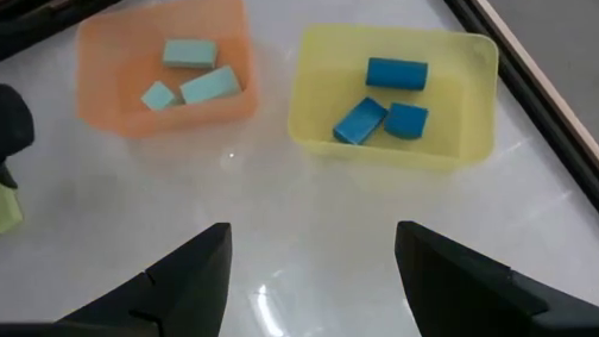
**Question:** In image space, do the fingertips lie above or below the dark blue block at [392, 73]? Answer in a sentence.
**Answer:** In the picture, the fingertips are below the dark blue block at [392, 73].

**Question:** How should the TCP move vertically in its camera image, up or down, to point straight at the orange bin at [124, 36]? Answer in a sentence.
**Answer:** Go up.

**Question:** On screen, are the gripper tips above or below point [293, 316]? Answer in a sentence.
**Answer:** The gripper tips appear above point [293, 316] in the camera image.

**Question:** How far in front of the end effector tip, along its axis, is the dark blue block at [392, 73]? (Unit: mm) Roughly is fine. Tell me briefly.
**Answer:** 323 mm from the fingertips.

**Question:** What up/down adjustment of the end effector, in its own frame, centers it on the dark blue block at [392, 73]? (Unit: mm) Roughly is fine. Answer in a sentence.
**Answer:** Shift 16 mm up to line up.

